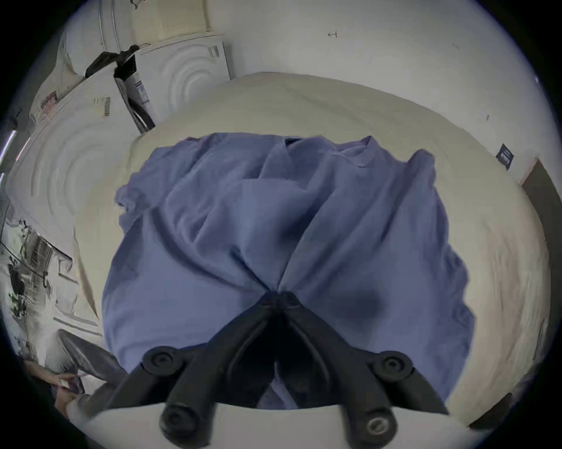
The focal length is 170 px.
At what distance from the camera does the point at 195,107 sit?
41.1 centimetres

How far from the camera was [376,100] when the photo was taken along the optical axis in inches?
14.95

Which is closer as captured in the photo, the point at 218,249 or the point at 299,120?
the point at 218,249

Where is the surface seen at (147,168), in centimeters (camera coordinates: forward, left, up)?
(22.6, 24.4, 10.4)

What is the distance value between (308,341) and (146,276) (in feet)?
0.632

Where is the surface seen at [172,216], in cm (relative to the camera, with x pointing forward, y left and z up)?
(17.2, 13.1, 1.1)

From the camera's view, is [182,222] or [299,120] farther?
[299,120]

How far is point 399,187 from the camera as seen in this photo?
0.164 meters

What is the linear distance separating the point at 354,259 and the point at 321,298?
4.5 centimetres

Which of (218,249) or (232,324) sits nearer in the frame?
(232,324)

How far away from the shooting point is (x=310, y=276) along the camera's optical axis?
133 mm

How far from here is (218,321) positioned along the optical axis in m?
0.124

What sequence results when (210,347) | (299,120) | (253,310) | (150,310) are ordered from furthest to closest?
(299,120) > (150,310) > (253,310) > (210,347)

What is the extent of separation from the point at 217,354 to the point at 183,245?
13.5 centimetres

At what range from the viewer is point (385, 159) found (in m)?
0.187

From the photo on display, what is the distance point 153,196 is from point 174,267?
0.124 m

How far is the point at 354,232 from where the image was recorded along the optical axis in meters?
0.144

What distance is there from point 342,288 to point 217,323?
11.5cm

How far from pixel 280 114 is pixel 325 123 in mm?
99

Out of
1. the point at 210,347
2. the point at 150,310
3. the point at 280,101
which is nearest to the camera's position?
the point at 210,347

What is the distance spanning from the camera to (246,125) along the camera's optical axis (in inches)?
10.92

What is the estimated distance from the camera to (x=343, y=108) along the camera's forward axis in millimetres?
306

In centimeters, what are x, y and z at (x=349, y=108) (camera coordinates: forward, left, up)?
(31.2, -16.4, 28.2)
